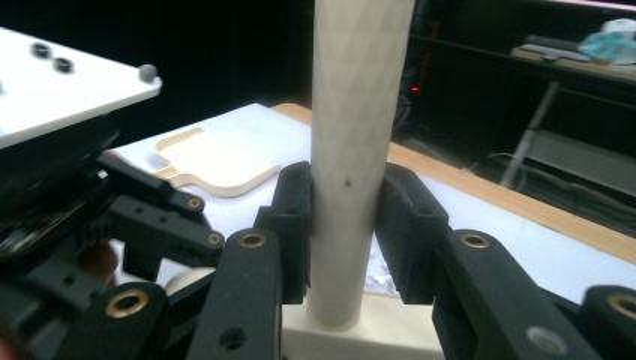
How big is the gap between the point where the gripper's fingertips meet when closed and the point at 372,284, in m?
0.23

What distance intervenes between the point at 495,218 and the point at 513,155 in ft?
4.39

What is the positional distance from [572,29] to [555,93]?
26.3 cm

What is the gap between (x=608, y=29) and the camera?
1028 mm

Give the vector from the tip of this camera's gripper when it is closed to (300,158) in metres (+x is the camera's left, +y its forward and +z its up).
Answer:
(0.034, 0.392, 0.043)

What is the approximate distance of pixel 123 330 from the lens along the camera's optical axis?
5.3cm

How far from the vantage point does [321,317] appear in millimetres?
118

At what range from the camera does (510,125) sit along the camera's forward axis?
1.55 meters

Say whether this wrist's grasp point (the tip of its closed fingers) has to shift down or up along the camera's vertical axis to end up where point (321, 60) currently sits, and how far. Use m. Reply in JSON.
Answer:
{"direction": "up", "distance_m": 0.037}

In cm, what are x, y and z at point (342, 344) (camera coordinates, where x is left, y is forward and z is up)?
(-1.0, 12.0, -6.0)

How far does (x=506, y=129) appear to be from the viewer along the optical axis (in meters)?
1.58

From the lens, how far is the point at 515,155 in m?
1.53

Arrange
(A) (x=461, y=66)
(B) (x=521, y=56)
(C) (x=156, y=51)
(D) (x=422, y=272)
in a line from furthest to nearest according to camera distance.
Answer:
(A) (x=461, y=66) → (C) (x=156, y=51) → (B) (x=521, y=56) → (D) (x=422, y=272)

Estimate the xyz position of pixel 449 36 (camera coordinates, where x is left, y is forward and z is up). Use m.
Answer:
(-0.615, 1.502, 0.670)

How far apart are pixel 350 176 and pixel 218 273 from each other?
4.1cm

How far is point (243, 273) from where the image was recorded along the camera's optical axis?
63 millimetres

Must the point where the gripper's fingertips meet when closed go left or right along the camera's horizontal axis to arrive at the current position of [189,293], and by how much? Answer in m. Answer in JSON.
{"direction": "left", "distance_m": 0.036}

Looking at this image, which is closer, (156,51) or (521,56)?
(521,56)

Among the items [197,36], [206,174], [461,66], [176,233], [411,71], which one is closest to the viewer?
[176,233]

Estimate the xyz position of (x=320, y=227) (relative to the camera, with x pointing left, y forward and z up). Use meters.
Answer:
(-0.001, 0.096, -0.014)

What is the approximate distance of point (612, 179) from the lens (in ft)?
4.46

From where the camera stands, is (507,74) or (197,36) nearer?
(197,36)

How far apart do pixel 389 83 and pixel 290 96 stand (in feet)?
4.99

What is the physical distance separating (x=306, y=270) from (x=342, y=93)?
0.148 feet

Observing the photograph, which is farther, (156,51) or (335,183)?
(156,51)

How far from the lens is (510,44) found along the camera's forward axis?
1.33 metres

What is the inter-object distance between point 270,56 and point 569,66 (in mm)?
1068
